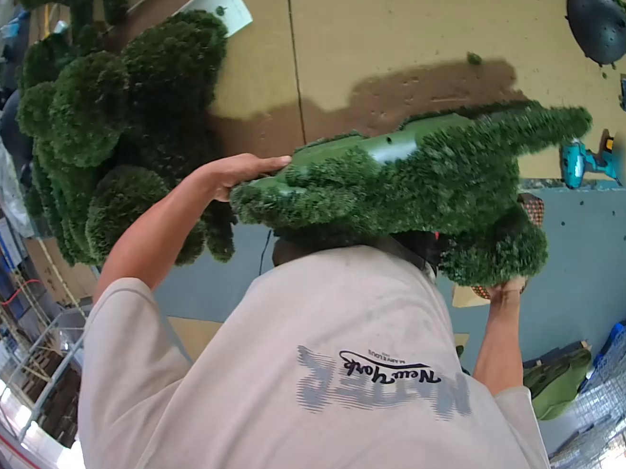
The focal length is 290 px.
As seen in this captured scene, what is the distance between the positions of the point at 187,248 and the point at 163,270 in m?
0.112

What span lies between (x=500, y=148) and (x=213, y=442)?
1.478 ft

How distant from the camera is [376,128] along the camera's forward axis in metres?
0.564

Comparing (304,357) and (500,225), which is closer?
(304,357)

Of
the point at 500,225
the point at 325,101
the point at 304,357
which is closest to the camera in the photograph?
the point at 304,357

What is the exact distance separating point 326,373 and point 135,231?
0.958ft

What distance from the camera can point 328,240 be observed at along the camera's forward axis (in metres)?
0.438

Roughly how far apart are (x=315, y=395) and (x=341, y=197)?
0.253 m

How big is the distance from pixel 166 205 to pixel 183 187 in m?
0.037

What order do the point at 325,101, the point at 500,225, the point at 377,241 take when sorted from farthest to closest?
the point at 325,101, the point at 377,241, the point at 500,225

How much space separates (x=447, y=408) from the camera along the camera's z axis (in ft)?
0.677

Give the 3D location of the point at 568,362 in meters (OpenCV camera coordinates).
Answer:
(2.018, 1.078, 1.502)

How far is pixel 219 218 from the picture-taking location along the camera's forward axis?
688 millimetres

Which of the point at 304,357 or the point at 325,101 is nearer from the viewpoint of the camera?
the point at 304,357

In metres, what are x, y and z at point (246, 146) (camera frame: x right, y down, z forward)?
(-0.151, -0.195, 0.620)

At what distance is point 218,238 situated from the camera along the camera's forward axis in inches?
27.57

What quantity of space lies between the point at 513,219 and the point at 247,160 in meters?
0.440

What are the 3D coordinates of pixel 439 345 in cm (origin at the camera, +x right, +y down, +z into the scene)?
(15.9, 14.5, 33.0)

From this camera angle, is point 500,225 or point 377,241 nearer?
point 500,225

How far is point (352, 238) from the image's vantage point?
43.1 centimetres

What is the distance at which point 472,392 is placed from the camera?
239 millimetres

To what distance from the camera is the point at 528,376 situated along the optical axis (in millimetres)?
1640

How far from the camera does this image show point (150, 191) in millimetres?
438
